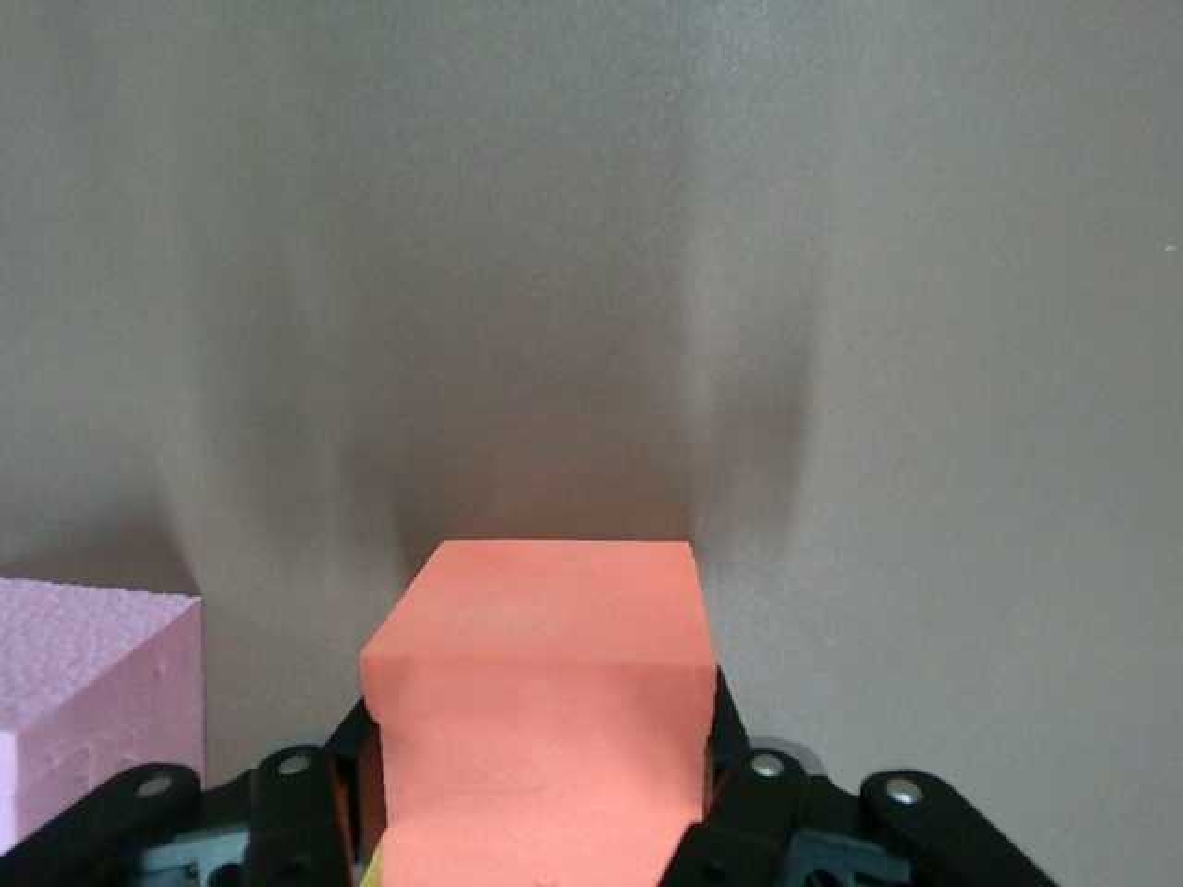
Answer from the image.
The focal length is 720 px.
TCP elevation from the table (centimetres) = 2
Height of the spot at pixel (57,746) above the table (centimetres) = 5
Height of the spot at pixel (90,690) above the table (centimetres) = 4
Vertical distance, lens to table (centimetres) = 17
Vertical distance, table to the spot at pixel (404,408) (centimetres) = 0
